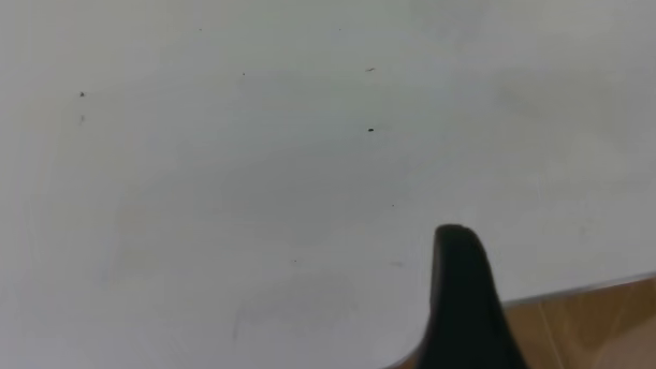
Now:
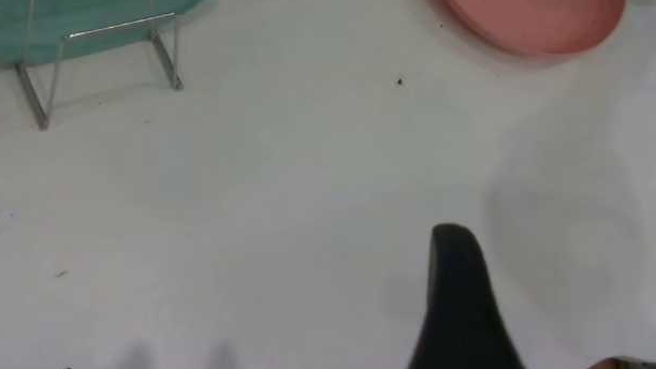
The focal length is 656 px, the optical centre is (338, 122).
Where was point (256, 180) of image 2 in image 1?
[523, 25]
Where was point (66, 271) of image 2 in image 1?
[374, 69]
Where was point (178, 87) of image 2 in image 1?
out of view
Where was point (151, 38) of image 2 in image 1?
out of view
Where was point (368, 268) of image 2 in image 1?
[626, 101]
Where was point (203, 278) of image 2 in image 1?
[475, 88]
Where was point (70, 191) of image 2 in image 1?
[380, 19]
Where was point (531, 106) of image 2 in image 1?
out of view
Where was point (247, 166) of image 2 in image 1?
[516, 15]
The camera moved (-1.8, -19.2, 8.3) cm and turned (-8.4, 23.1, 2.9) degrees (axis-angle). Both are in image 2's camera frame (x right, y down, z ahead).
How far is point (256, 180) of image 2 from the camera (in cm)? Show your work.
In image 1: (523, 25)
Lens distortion: small
Corrected for the turn = (523, 25) rotated by (8.4, -23.1, -2.9) degrees = (247, -76)
Parallax in y = -76 - 180 = -256 px
Pixels from centre = -76 - 122 = -198 px
Depth = (focal length * move down - pixels from centre * move ahead) / parallax = (656 * (-19.2) - (-198) * 8.3) / (-256) = (-12595.2 - (-1643.4)) / (-256) = -10951.8 / (-256) = 42.8 cm
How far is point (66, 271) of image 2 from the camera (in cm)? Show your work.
In image 1: (374, 69)
Lens distortion: small
Corrected for the turn = (374, 69) rotated by (8.4, -23.1, -2.9) degrees = (91, -32)
Parallax in y = -32 - 271 = -303 px
Pixels from centre = -32 - 122 = -154 px
Depth = (focal length * move down - pixels from centre * move ahead) / parallax = (656 * (-19.2) - (-154) * 8.3) / (-303) = (-12595.2 - (-1278.2)) / (-303) = -11317 / (-303) = 37.3 cm
